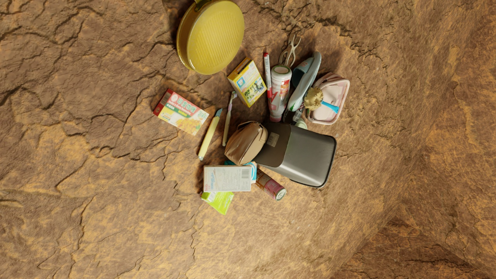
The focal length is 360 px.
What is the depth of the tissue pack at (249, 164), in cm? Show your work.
Edge pixels: (224, 164), (256, 166)
Real size ≈ 11.4 cm
Apparent size = √((256 − 224)² + (166 − 164)²) = 32 px
Depth = focal length × real size ÷ apparent size = 360 × 11.4 ÷ 32 = 128.2 cm
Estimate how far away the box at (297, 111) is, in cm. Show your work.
Edge pixels: (308, 89), (283, 122)
Real size ≈ 15.0 cm
Apparent size = √((308 − 283)² + (122 − 89)²) = 41 px
Depth = focal length × real size ÷ apparent size = 360 × 15.0 ÷ 41 = 131.7 cm
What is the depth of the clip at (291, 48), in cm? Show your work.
Edge pixels: (294, 34), (279, 64)
Real size ≈ 10.9 cm
Apparent size = √((294 − 279)² + (64 − 34)²) = 34 px
Depth = focal length × real size ÷ apparent size = 360 × 10.9 ÷ 34 = 115.4 cm
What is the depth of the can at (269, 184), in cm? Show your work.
Edge pixels: (256, 173), (285, 194)
Real size ≈ 13.4 cm
Apparent size = √((285 − 256)² + (194 − 173)²) = 36 px
Depth = focal length × real size ÷ apparent size = 360 × 13.4 ÷ 36 = 134.0 cm
